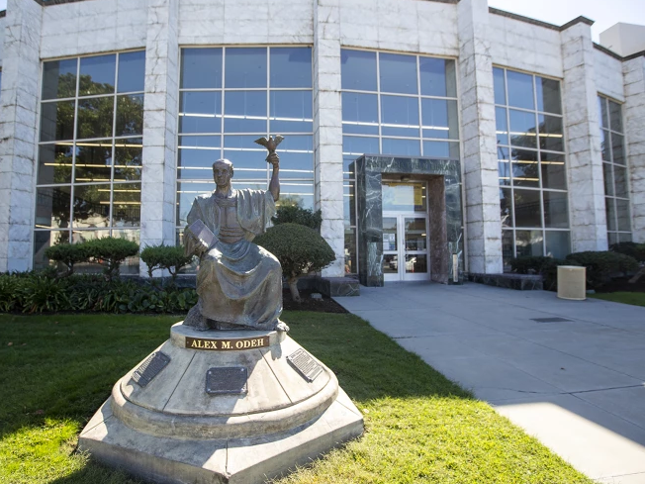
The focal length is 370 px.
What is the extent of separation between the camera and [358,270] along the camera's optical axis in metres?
15.5

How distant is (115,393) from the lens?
12.6 ft

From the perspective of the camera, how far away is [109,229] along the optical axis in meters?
14.0

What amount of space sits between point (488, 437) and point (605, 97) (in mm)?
23114

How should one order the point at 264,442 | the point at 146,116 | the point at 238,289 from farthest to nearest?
the point at 146,116, the point at 238,289, the point at 264,442

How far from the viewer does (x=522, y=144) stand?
1777cm

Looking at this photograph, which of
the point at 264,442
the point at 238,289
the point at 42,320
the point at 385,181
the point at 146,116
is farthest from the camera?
the point at 385,181

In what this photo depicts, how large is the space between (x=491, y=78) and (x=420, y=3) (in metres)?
4.47

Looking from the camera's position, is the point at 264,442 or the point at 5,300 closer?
the point at 264,442

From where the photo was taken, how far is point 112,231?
1408cm

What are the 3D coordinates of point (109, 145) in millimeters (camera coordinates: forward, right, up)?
(14601, -8876, 4037)

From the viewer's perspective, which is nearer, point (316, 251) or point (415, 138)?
point (316, 251)

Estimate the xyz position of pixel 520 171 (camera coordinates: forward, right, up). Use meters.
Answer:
(17.56, 8.95, 3.23)

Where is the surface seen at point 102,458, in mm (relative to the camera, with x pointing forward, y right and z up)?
(3262, -1997, -1955)

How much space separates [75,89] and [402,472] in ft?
59.9

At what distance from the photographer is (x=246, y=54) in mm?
15389

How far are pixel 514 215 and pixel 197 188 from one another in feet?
45.7

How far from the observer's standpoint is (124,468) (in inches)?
125

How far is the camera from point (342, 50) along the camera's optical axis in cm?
1578

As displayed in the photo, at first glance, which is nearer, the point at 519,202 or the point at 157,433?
the point at 157,433

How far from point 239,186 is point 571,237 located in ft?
50.0

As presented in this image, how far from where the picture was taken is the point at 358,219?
1512cm

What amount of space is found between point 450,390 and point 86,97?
17234 millimetres
